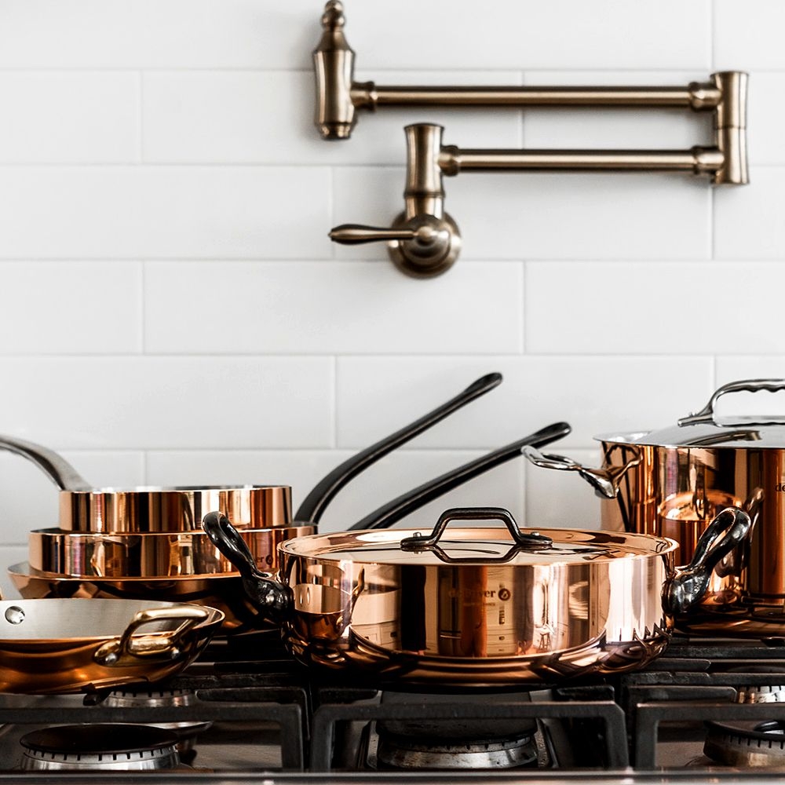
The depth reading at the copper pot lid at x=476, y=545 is 3.6ft.
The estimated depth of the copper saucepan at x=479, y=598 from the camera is 3.2ft.
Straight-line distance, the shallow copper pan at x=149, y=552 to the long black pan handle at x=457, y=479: 1.0ft.
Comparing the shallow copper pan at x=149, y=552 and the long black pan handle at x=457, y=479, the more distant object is the long black pan handle.
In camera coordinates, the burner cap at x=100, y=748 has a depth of 3.3ft.
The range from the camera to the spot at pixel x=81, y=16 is 4.7ft.
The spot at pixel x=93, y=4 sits 4.7ft from the camera.
